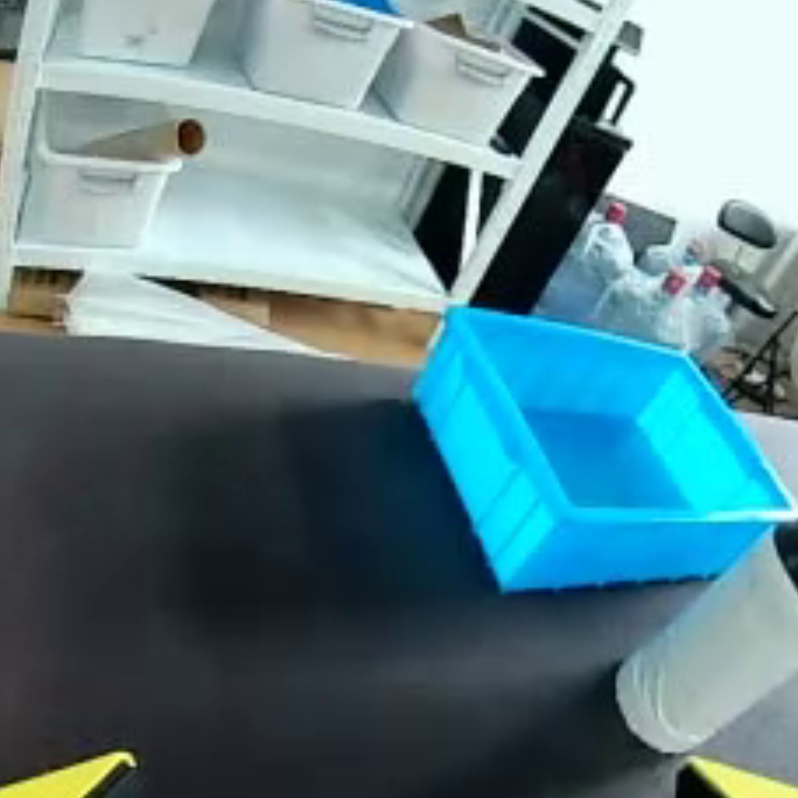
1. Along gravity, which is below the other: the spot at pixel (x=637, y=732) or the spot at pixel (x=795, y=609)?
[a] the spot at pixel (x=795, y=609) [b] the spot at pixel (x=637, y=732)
b
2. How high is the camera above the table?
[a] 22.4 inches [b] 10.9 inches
b
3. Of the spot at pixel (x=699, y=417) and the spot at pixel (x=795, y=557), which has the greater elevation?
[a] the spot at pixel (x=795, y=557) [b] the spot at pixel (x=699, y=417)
a
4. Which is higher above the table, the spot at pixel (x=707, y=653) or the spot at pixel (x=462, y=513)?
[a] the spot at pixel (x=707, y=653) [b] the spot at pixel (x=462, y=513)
a
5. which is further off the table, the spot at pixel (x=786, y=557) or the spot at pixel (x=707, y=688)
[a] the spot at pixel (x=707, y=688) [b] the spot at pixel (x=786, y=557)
b
